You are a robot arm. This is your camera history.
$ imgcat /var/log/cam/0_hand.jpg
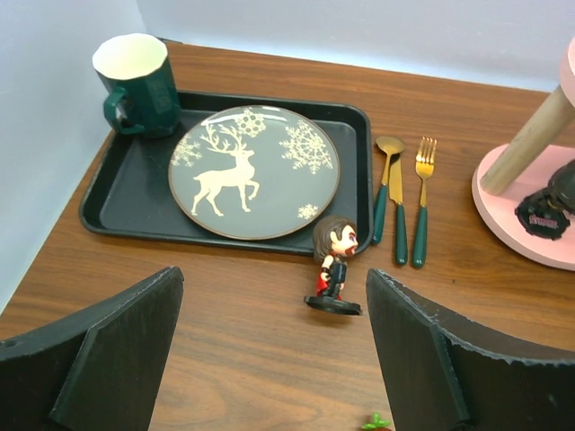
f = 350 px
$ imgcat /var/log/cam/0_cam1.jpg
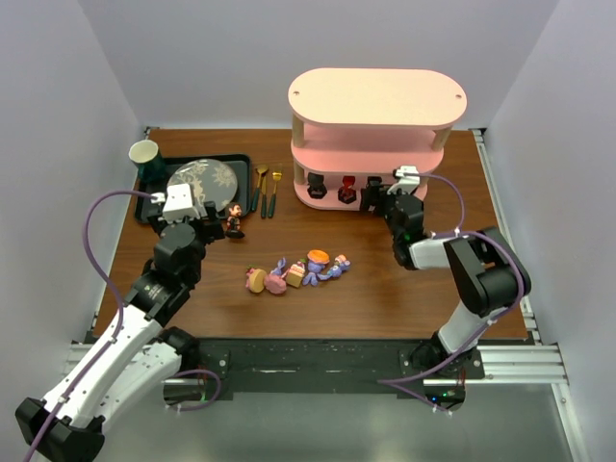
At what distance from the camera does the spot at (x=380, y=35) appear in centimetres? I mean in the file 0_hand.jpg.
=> 55.3 cm.
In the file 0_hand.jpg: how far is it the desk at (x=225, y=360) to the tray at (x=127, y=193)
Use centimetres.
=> 24.4 cm.
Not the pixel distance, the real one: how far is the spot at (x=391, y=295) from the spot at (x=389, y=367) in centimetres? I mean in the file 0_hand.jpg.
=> 2.4 cm.
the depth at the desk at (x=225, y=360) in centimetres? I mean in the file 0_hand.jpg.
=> 34.4 cm.
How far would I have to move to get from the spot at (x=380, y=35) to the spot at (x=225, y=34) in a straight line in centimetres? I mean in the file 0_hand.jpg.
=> 26.0 cm.
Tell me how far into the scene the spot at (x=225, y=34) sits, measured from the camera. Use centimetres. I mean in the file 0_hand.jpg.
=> 59.8 cm.
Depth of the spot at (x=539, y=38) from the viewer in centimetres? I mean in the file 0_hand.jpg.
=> 51.6 cm.
